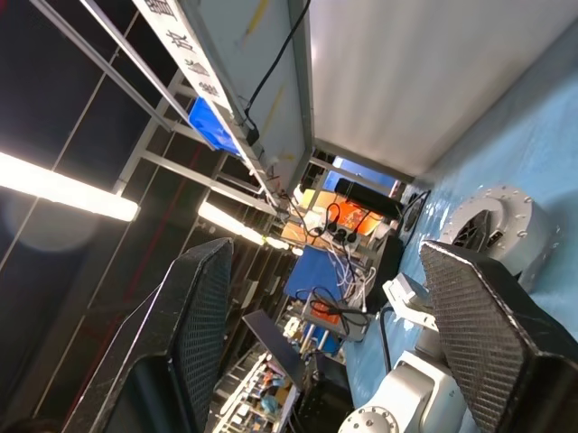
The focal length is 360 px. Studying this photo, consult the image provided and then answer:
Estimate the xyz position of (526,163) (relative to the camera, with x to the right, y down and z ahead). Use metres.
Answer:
(0.324, -0.073, 0.475)

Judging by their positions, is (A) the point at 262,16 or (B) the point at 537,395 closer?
(B) the point at 537,395

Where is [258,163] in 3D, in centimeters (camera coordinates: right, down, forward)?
(-6.2, -12.4, 82.5)

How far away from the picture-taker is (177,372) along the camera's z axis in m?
0.061

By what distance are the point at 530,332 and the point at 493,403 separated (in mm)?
17

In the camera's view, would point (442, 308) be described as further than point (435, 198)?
No

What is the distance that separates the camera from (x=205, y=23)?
40.7cm

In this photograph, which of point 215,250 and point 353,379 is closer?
point 215,250

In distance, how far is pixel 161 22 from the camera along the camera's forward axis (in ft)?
1.261

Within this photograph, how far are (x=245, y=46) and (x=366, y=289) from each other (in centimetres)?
64.8

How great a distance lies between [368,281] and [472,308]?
907 millimetres

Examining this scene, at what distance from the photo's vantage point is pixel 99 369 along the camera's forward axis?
0.198 feet

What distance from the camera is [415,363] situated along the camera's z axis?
10.32 inches

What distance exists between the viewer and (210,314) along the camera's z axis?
7.9cm

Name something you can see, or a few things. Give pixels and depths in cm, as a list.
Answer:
- housing (496, 225): 34.2 cm

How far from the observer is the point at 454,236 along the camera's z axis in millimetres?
402

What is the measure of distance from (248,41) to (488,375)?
607mm

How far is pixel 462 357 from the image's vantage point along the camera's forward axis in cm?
8.1
